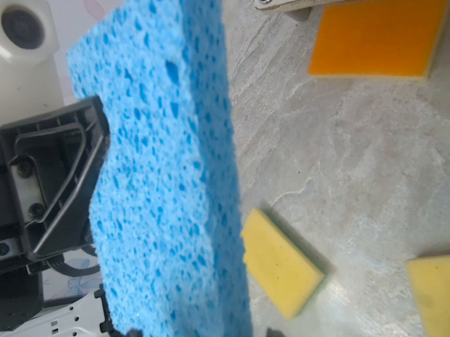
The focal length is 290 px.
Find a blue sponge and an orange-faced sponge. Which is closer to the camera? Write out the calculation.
Blue sponge: pixel (149, 59), depth: about 8.3 cm
Orange-faced sponge: pixel (379, 34), depth: about 27.5 cm
Comparison: 8.3 < 27.5
Answer: blue sponge
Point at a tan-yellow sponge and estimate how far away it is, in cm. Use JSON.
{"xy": [287, 275], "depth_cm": 33.9}
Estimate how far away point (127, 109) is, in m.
0.097
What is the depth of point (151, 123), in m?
0.090
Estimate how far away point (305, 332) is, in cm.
33.9
